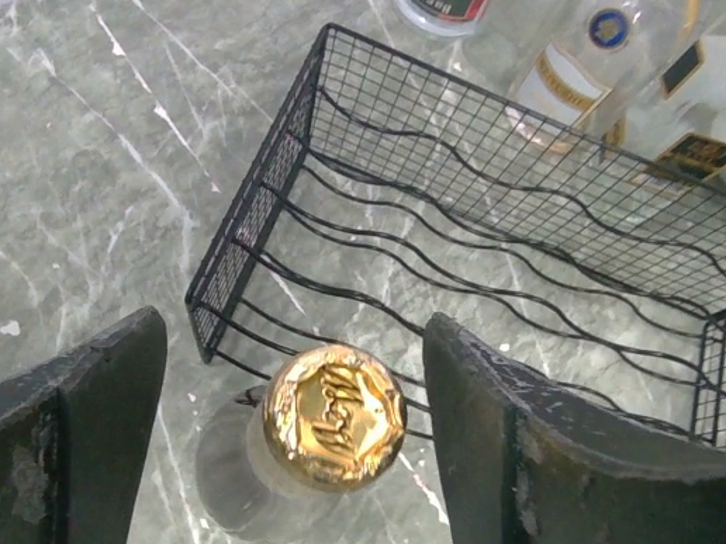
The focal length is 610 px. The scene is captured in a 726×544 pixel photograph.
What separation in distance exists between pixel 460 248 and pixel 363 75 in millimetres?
180

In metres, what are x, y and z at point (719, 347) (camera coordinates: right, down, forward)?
(0.292, 0.062, 0.521)

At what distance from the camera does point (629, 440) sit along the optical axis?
0.077 metres

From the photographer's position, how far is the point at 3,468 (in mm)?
71

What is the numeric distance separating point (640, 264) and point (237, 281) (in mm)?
340

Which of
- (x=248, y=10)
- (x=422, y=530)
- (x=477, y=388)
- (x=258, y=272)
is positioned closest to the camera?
(x=477, y=388)

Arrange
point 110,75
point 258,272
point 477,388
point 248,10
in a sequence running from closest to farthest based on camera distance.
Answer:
point 477,388 < point 258,272 < point 110,75 < point 248,10

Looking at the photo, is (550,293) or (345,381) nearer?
(345,381)

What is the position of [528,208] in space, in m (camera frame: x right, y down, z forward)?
(0.141, -0.055, 0.530)

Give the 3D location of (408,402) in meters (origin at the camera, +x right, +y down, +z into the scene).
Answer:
(0.032, 0.093, 0.442)

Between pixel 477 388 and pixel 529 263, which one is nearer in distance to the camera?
pixel 477 388

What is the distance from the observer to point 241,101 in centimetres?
50.9

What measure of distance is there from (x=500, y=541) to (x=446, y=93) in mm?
513

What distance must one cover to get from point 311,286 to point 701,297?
1.090 ft

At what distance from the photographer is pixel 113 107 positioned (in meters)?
0.481

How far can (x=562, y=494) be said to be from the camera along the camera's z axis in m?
0.068

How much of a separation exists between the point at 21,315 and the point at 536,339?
385mm

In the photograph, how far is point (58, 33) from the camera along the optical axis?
1.621 feet

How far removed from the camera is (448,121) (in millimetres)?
544

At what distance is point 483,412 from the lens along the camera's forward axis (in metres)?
0.098

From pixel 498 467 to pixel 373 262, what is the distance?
0.395m

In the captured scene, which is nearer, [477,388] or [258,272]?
[477,388]

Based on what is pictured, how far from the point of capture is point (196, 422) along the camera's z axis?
16.29 inches
